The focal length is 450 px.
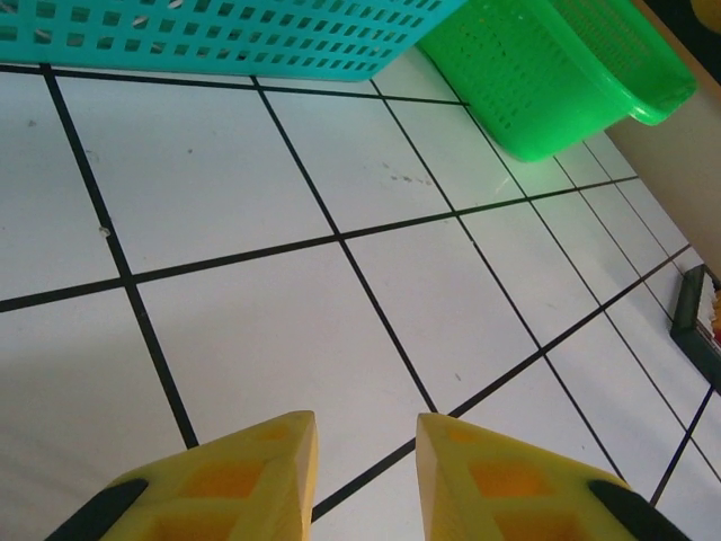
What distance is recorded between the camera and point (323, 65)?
10.29 inches

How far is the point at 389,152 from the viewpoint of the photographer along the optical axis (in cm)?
28.3

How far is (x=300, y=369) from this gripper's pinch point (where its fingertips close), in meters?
0.09

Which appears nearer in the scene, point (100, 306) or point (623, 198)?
point (100, 306)

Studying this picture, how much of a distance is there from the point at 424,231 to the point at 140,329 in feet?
0.54

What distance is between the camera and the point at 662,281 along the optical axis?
41.9 cm

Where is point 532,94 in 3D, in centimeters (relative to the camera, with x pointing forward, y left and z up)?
(32.4, -12.7, 13.1)

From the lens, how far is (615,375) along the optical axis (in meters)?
0.29

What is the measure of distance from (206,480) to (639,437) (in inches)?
11.46

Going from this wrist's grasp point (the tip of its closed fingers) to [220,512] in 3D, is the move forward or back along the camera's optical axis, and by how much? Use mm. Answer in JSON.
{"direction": "back", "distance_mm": 35}

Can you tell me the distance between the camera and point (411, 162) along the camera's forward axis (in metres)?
0.29

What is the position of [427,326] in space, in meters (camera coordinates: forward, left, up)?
(0.224, -0.035, -0.027)

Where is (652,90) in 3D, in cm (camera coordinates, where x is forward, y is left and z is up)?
(52.6, -35.1, 21.7)

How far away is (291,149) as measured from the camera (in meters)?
0.24

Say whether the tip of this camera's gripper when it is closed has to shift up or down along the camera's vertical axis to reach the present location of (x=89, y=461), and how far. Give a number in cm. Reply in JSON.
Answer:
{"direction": "down", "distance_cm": 2.0}

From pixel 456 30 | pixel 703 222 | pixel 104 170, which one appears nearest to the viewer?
pixel 104 170

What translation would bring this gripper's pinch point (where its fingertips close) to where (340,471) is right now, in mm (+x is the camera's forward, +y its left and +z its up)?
(70, 8, -39)

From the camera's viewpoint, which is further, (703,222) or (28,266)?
(703,222)

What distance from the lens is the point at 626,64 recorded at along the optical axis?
1.795 feet

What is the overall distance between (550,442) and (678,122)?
1.749 ft

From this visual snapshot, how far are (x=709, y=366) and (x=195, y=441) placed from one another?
401 millimetres

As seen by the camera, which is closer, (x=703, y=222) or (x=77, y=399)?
(x=77, y=399)

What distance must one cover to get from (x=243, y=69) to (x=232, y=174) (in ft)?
0.22

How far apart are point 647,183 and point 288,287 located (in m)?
0.60

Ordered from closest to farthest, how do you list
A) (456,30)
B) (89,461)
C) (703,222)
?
(89,461) → (456,30) → (703,222)

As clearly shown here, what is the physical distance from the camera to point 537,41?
0.980 ft

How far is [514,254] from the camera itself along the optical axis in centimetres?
30.2
